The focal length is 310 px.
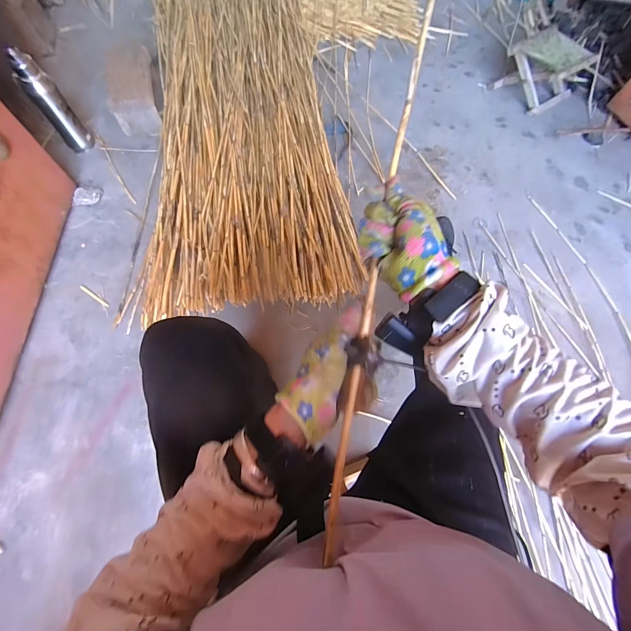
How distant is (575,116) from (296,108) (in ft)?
3.778

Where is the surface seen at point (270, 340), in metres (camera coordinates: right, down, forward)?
(-0.130, 0.069, 0.891)

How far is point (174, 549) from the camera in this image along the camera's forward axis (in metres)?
0.249

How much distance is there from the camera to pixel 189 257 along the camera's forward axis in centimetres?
82.5

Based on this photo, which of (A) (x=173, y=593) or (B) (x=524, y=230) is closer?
(A) (x=173, y=593)

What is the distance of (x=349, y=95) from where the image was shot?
1.190 metres

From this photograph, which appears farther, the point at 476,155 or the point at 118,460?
the point at 476,155

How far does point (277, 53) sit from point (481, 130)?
0.836 m

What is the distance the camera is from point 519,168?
115.2cm

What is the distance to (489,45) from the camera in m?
1.432

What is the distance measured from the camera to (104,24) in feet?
4.338

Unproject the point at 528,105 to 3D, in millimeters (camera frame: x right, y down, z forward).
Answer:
(868, -857, 1262)

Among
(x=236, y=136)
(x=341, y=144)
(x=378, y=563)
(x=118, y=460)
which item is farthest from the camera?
(x=341, y=144)

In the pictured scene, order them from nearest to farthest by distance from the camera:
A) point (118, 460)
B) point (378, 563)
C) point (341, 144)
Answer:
point (378, 563), point (118, 460), point (341, 144)

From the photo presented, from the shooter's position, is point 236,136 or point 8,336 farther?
point 236,136

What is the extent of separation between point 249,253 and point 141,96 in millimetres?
723

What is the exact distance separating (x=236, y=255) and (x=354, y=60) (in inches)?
44.40

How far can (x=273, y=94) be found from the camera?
1.057 metres

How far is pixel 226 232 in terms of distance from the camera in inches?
32.99

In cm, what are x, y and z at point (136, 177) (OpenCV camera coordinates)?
(-61.4, -47.5, 105.5)

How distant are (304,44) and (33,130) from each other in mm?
1057

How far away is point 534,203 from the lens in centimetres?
107.8

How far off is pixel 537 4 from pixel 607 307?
5.482 feet
